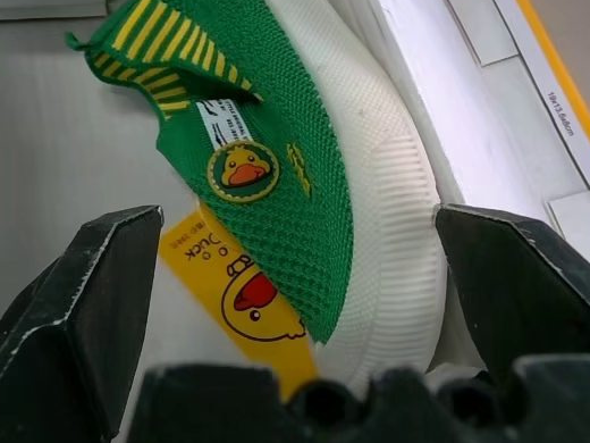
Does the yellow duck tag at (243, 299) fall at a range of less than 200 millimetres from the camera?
Yes

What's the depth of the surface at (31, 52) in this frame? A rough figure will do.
162 millimetres

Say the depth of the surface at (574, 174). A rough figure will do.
187 millimetres

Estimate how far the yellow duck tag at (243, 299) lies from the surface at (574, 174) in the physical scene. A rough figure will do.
144 millimetres

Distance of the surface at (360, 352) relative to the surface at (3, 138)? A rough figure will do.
139 millimetres

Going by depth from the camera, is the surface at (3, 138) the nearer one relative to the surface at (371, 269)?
No

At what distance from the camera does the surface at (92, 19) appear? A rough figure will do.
172 millimetres

